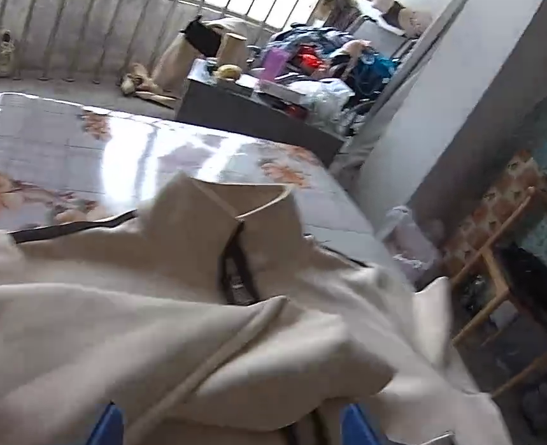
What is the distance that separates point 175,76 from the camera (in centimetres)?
178.7

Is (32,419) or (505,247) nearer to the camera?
(32,419)

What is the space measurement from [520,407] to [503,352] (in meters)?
0.29

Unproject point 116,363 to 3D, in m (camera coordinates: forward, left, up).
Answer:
(0.191, 0.085, -0.075)

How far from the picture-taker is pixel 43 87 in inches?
64.57

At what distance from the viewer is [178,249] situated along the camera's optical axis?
0.33 m

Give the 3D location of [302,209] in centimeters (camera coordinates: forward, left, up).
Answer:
(55.0, -4.0, 1.9)

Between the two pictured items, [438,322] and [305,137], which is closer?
[438,322]

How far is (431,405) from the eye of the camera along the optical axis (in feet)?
1.06

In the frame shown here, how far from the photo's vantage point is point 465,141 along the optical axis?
1.51m

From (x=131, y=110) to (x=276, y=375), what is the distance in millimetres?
1803

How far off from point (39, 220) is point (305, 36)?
184.2 cm

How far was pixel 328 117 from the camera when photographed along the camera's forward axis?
1.35 meters

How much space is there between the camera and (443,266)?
5.803ft

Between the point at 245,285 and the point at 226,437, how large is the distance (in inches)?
5.93

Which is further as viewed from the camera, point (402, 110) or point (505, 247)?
point (402, 110)

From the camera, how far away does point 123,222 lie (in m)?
0.32
